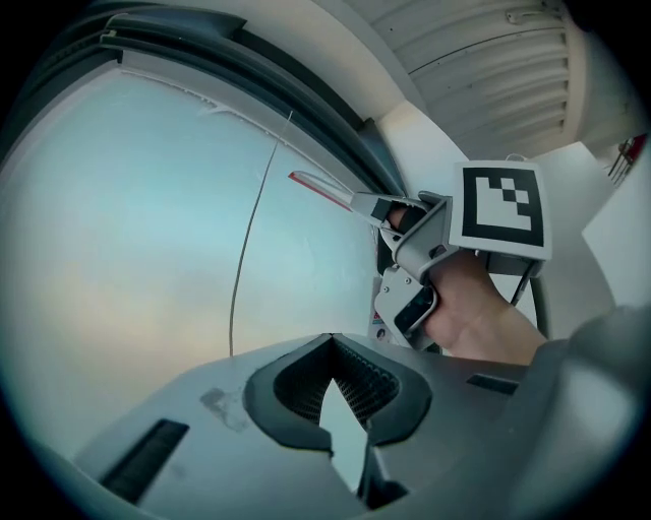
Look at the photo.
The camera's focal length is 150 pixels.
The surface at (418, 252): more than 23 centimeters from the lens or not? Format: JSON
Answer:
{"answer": false}
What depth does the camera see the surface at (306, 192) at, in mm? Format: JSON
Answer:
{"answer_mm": 282}
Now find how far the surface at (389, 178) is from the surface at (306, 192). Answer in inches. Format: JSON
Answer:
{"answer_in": 9.2}
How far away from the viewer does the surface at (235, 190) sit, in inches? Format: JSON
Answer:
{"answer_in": 7.1}
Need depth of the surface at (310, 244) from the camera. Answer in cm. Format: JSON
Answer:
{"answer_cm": 25.1}
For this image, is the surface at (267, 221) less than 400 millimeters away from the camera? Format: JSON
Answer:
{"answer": true}
